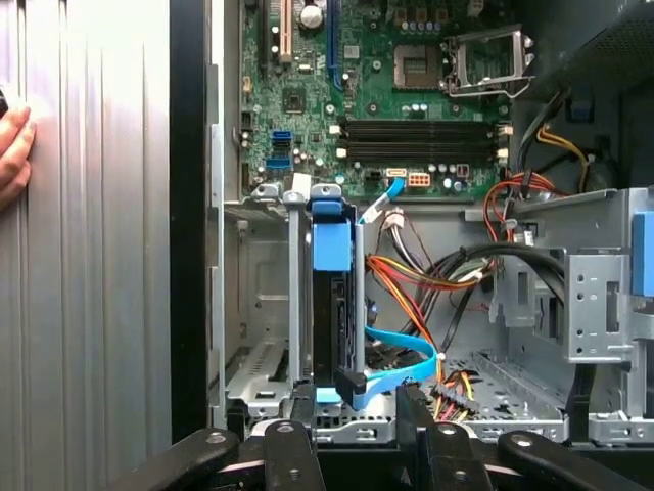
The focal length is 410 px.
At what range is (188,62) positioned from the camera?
208 millimetres

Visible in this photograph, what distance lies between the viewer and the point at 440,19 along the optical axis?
358 millimetres

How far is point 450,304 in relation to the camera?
379mm

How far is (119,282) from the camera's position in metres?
0.38

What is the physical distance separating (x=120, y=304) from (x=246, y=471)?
336mm

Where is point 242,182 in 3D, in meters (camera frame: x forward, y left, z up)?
(0.364, 0.076, 0.061)

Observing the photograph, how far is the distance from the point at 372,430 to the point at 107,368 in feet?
0.95

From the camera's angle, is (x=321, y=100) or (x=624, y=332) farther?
(x=321, y=100)

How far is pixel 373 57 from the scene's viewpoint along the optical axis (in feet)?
1.19

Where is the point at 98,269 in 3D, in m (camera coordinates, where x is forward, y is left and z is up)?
(0.384, 0.218, -0.018)

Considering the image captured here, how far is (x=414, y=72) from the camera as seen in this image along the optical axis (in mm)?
363

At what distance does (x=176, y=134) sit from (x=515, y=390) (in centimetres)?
27.4

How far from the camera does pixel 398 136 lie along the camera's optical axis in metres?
0.36

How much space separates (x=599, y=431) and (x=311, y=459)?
203mm

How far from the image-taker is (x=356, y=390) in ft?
0.56

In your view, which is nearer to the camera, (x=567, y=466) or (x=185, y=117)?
(x=567, y=466)

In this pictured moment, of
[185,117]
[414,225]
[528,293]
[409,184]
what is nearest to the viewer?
[185,117]

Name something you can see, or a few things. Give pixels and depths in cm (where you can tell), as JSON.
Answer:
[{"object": "motherboard", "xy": [336, 72], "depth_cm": 36.0}, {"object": "blue cable", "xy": [424, 346]}]
